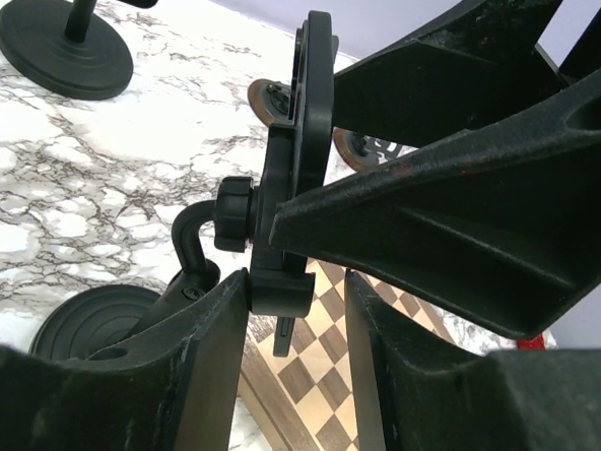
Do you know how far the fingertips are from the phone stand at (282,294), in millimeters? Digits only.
13
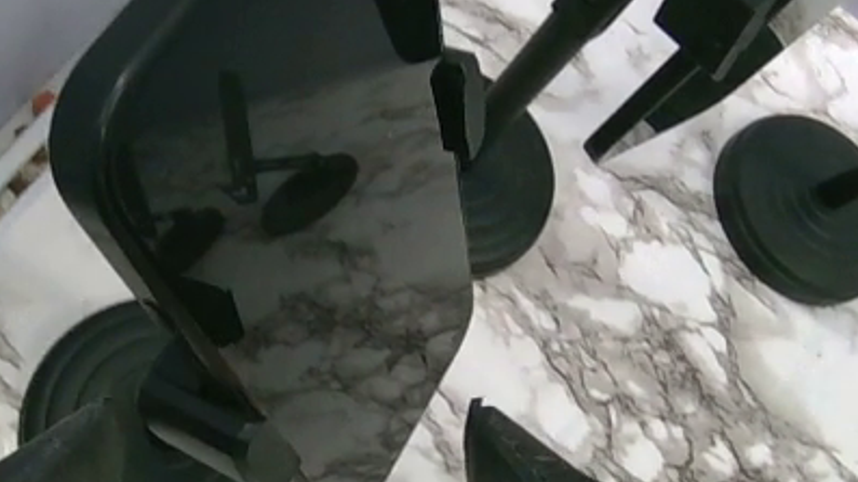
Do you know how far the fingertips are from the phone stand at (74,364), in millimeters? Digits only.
205
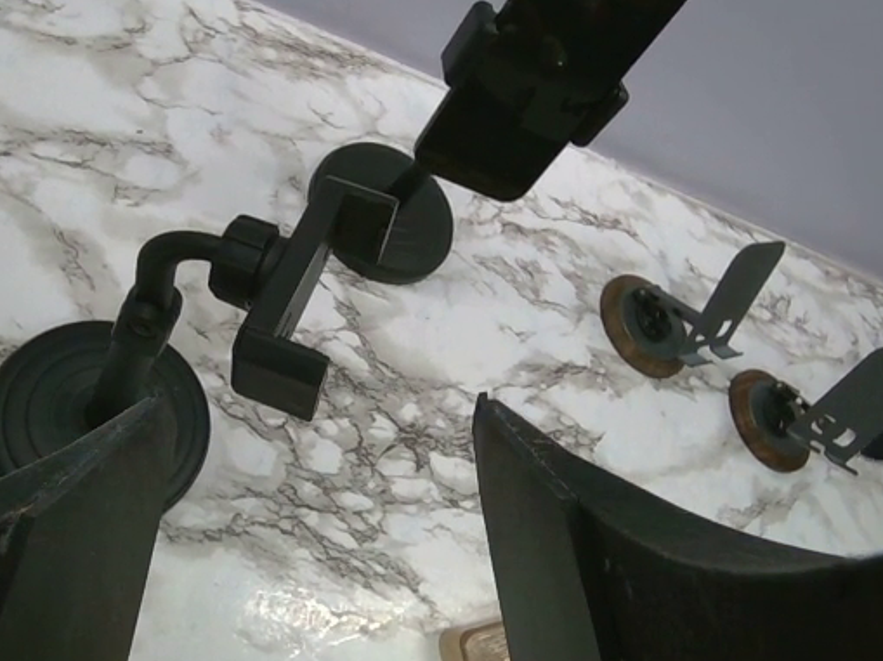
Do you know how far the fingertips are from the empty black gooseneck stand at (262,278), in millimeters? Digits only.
53
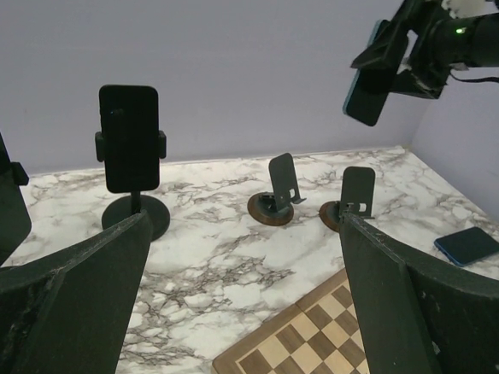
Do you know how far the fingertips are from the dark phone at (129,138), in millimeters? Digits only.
337
